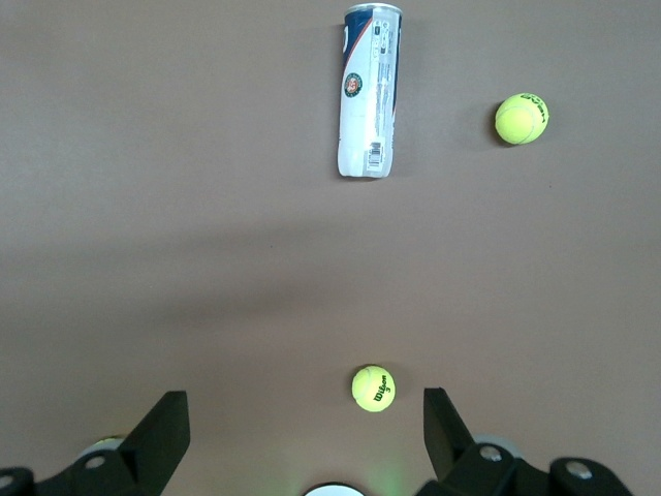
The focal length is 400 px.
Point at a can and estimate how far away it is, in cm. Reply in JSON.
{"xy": [373, 25], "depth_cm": 49.6}
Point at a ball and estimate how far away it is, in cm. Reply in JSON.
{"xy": [522, 116], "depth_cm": 52.2}
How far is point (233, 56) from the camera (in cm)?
56.0
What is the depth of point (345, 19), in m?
0.520
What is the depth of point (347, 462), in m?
0.707
